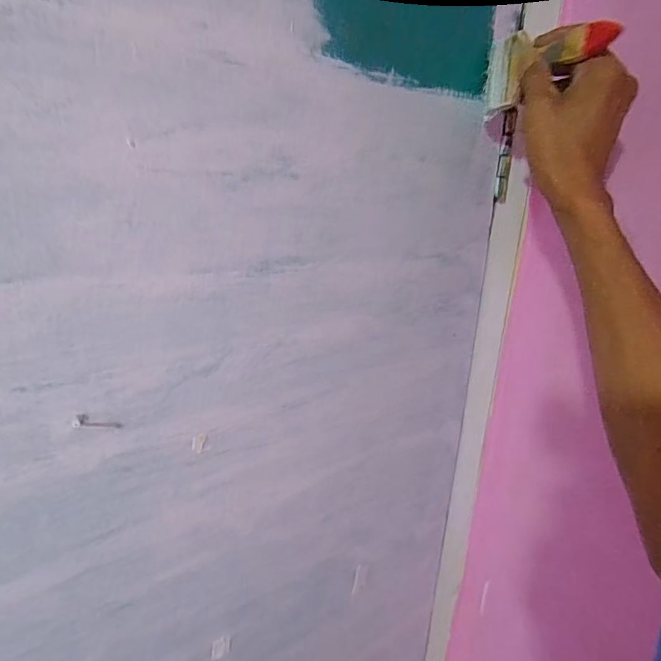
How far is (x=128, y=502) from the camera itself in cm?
35.8

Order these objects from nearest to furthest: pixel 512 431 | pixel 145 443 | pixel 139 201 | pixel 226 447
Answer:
1. pixel 139 201
2. pixel 145 443
3. pixel 226 447
4. pixel 512 431

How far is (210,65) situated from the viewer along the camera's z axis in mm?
302

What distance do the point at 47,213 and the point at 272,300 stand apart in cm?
17.2

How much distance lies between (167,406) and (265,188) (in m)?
0.19

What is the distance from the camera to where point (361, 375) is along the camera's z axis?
472 mm

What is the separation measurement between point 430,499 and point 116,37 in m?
0.59

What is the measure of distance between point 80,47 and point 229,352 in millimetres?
224

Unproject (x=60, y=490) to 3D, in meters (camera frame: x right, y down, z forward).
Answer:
(-0.197, 0.116, 0.325)

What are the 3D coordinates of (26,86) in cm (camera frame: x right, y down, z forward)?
(-17.1, -13.7, 25.2)

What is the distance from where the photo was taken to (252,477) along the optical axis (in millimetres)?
424

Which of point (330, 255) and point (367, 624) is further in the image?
point (367, 624)

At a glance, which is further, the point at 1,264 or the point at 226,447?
the point at 226,447

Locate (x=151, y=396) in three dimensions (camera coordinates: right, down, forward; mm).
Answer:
(-138, 51, 345)

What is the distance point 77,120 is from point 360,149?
0.22 meters

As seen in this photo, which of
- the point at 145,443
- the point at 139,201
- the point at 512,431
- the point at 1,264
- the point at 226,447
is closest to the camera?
the point at 1,264

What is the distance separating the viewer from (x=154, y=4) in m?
0.28

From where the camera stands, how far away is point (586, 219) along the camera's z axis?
318mm

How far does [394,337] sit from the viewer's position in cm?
48.7

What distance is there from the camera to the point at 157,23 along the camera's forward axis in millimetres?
278

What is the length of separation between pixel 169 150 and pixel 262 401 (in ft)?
0.72

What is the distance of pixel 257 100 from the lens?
12.86 inches

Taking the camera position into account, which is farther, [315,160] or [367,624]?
[367,624]
